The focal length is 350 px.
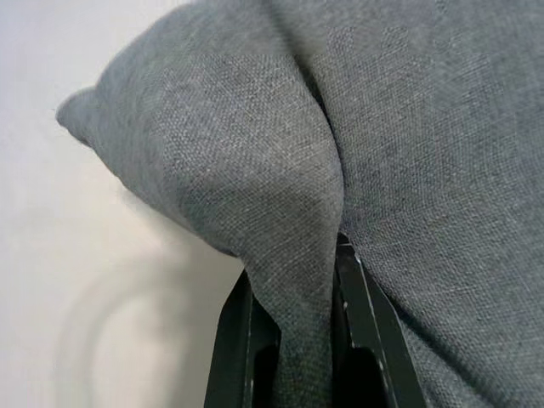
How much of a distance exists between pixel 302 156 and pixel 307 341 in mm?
36

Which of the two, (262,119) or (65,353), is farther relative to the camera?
(65,353)

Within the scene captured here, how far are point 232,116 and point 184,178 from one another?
0.016 m

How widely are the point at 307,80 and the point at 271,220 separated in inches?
1.59

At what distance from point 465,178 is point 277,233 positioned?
0.050 m

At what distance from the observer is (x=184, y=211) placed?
2.90 inches

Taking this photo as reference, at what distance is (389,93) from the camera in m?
0.083

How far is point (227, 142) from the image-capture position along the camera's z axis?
0.071m

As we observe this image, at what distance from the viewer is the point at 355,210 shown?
0.091 m

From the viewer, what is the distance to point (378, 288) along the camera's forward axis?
0.231 feet

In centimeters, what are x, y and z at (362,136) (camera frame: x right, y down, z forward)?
(2.2, -1.6, 8.6)

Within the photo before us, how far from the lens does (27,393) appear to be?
10.15 inches

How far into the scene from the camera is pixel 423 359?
0.081 m

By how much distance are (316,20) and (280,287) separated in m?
0.065

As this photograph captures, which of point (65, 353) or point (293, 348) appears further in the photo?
point (65, 353)

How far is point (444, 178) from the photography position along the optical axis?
0.276 feet

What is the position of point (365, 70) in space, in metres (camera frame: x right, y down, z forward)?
(0.022, -0.032, 0.084)

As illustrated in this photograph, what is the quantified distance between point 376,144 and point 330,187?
0.076ft

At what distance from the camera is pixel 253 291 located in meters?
0.068

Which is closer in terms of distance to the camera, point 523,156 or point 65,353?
point 523,156

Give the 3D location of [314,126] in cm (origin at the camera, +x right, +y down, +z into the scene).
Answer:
(0.9, -1.7, 7.6)
